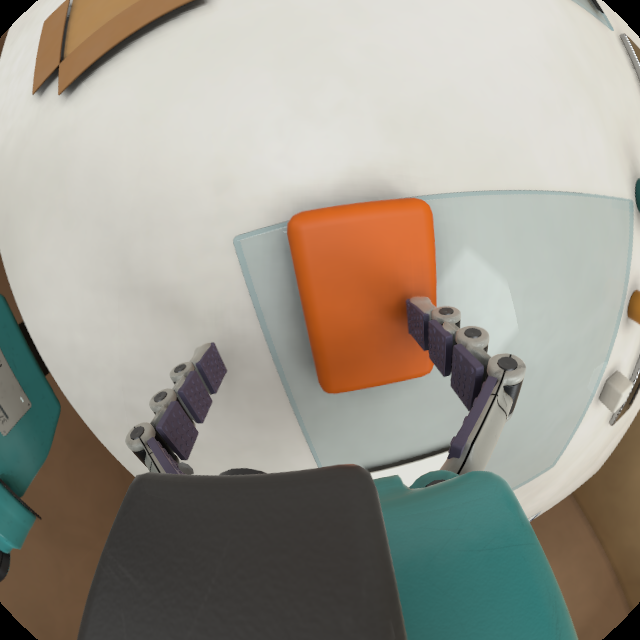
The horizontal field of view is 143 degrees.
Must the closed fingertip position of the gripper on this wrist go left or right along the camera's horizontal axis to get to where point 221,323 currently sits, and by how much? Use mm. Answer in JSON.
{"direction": "left", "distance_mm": 70}

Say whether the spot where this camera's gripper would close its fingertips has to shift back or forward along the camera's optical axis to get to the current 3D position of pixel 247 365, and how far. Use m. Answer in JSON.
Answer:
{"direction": "forward", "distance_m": 0.053}

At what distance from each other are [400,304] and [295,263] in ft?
0.224

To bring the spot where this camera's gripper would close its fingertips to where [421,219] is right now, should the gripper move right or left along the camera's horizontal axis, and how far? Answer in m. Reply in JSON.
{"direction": "right", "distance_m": 0.064}

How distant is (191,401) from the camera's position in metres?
0.109

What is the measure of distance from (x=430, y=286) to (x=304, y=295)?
0.079m

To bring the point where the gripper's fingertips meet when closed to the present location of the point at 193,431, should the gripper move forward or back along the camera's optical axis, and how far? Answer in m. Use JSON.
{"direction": "back", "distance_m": 0.047}

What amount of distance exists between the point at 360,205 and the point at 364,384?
0.390ft

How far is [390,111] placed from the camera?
0.128 meters

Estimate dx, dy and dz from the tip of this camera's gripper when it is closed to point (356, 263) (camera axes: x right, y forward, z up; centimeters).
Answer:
(2.6, -0.7, 4.2)

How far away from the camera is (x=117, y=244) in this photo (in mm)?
155

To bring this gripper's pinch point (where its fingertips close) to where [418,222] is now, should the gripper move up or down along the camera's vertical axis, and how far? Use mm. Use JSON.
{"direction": "up", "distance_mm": 66}

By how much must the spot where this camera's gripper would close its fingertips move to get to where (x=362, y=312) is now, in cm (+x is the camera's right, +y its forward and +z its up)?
(3.1, 0.5, 1.5)

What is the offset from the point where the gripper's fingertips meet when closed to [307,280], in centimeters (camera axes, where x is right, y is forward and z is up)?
(-0.2, -0.3, 3.3)

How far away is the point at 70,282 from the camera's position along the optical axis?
16.3cm

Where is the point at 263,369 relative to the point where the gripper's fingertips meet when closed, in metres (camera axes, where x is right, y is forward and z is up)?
(-0.041, 0.055, -0.030)

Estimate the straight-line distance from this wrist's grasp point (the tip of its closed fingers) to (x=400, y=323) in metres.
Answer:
0.058

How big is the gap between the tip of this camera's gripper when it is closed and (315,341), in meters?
0.015

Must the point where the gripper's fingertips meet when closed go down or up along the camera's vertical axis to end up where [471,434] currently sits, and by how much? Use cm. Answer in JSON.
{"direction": "down", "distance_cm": 2.0}

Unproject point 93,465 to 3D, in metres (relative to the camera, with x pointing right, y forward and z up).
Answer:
(-1.634, 1.122, -1.049)
